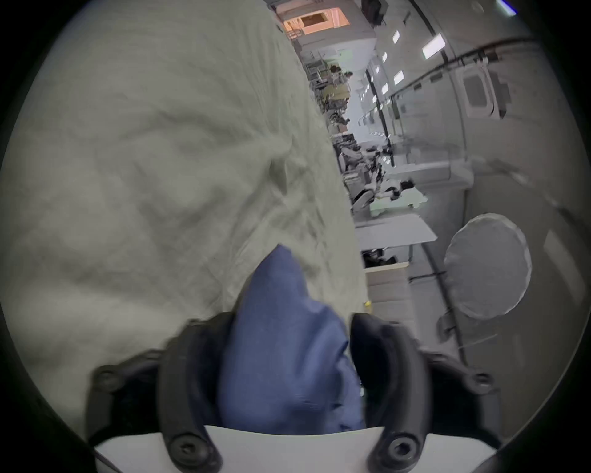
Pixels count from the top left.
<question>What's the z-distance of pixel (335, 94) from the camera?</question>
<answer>approx. 465.4 cm</answer>
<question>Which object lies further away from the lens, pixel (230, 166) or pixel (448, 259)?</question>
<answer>pixel (448, 259)</answer>
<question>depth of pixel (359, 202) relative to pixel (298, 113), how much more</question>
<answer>approx. 268.0 cm</answer>
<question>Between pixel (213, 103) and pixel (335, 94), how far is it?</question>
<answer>approx. 681.1 cm</answer>
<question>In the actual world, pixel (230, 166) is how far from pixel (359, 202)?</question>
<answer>approx. 316.4 cm</answer>
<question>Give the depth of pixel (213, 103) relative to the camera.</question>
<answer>approx. 10.1 cm</answer>
